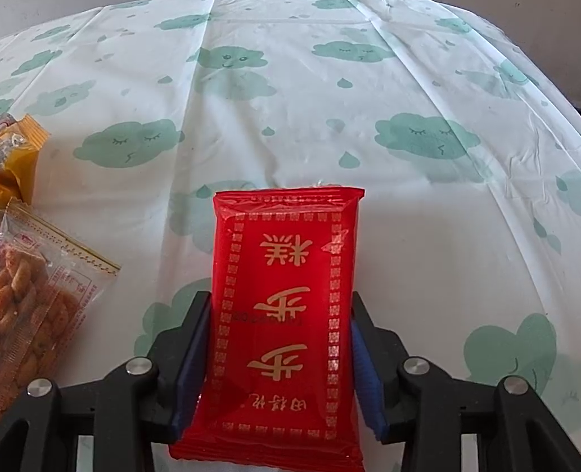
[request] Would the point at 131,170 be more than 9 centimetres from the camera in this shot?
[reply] Yes
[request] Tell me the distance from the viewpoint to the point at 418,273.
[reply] About 14.2 centimetres
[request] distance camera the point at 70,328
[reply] About 11.5 centimetres
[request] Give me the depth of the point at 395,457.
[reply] About 9.8 centimetres
